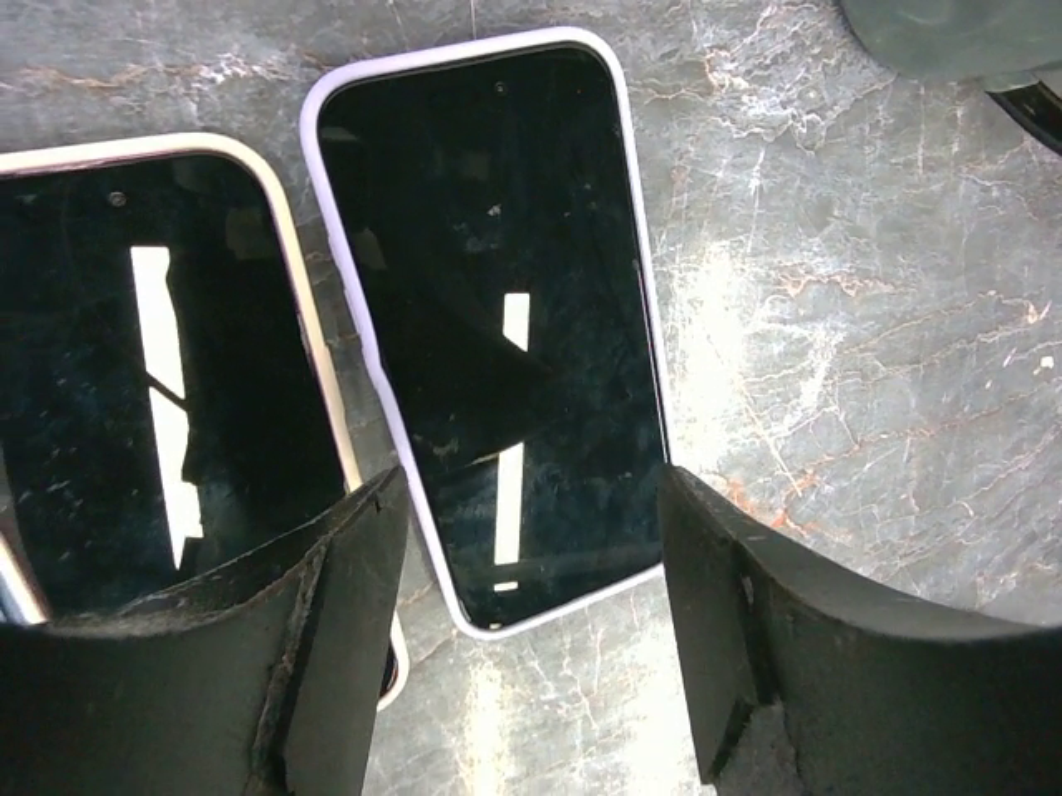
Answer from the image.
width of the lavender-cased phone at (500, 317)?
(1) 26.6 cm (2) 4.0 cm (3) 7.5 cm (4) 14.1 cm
3
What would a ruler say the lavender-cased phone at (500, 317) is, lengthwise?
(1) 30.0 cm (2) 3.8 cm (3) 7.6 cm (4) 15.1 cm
4
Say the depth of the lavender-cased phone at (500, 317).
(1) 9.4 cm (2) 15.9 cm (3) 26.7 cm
2
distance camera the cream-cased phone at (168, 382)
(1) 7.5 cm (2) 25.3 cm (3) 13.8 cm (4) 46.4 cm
3
